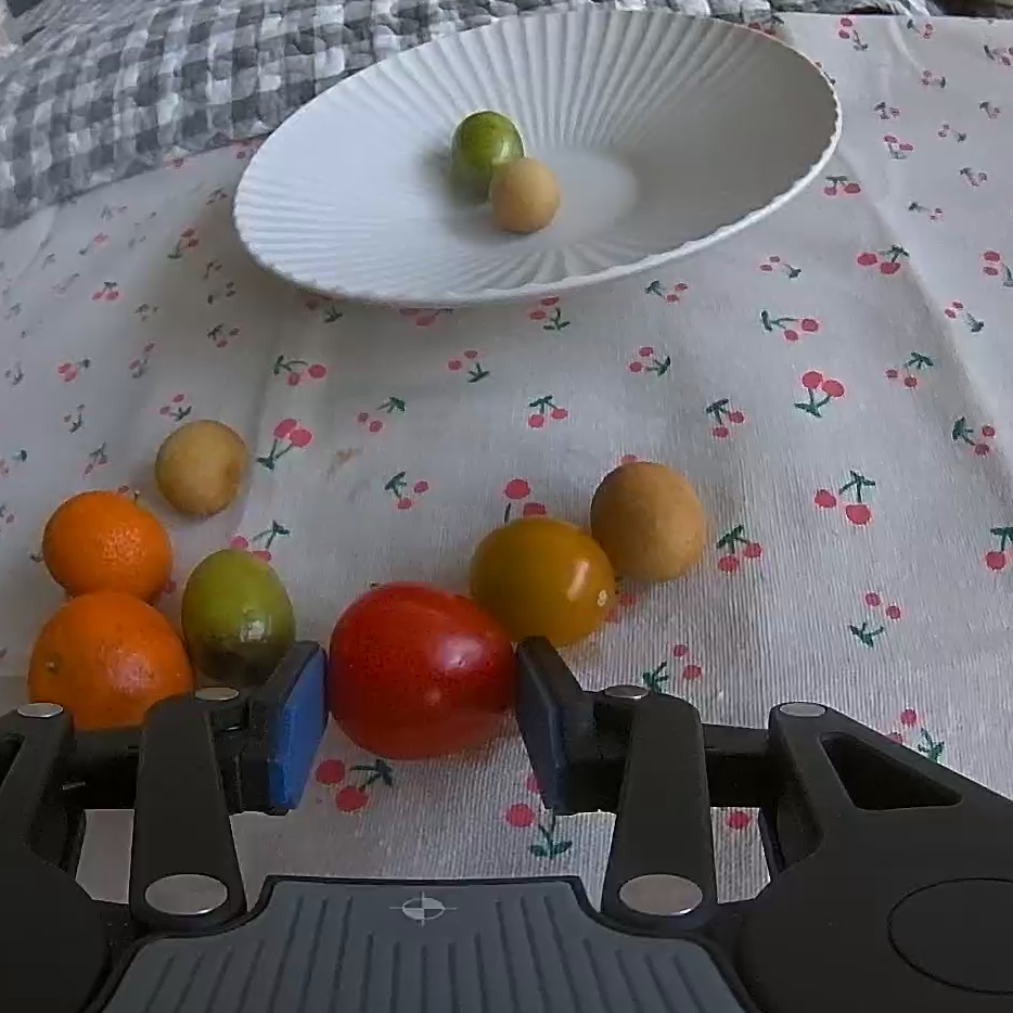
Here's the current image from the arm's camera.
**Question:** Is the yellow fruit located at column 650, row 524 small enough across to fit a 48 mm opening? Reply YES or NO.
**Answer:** YES

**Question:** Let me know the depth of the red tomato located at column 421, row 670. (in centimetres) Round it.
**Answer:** 13 cm

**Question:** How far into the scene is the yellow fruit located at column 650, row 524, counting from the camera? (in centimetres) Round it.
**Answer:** 17 cm

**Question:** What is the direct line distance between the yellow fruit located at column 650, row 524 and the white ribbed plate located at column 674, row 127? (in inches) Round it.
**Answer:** 7 in

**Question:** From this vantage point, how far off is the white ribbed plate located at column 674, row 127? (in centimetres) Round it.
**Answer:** 28 cm

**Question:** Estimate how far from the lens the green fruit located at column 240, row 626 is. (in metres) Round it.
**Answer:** 0.18 m

